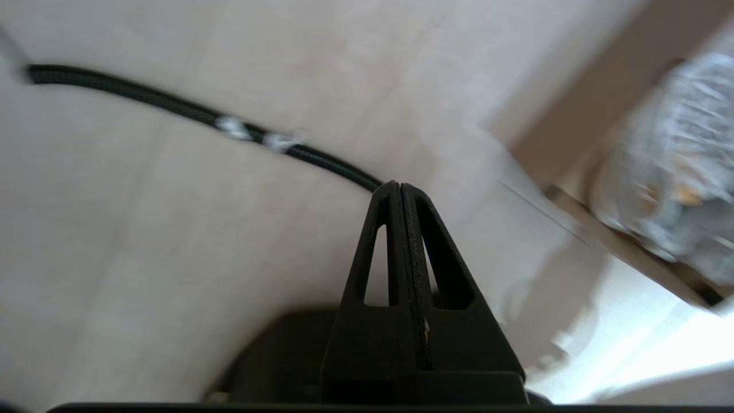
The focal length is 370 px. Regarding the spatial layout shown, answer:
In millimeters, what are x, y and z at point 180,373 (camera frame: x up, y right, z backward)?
(-329, -357, -724)

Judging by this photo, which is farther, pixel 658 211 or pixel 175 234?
pixel 175 234

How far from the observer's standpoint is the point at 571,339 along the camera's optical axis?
65.2 cm

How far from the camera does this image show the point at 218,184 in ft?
1.714

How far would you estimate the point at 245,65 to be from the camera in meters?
0.447

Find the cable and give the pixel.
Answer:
[172,106]

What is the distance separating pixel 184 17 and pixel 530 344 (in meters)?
0.723

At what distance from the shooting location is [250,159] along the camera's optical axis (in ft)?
1.651

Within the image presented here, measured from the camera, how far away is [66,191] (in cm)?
53.5

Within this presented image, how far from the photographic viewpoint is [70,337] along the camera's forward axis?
27.01 inches

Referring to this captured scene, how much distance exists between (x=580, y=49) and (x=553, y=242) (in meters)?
0.271

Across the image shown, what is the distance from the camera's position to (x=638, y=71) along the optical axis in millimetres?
359

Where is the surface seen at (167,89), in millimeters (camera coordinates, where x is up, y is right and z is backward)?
(141, -241, -462)

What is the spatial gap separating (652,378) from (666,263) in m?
0.338

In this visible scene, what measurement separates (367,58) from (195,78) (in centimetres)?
21.0

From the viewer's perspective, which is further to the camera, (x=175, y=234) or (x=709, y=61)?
(x=175, y=234)

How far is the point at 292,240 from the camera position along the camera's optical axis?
0.565 meters
